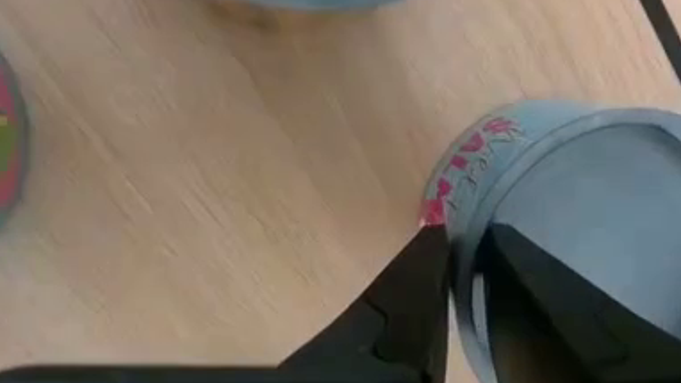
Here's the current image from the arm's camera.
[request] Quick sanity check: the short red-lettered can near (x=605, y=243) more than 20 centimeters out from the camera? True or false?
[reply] False
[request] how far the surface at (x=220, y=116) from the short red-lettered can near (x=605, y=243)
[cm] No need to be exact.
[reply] ~8 centimeters
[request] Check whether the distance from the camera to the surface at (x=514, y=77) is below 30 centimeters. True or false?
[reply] True
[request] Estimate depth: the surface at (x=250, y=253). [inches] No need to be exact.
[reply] ~5 inches
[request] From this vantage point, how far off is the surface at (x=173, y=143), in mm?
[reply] ~124 millimeters
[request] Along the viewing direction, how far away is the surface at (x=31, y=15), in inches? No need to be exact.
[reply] ~5 inches
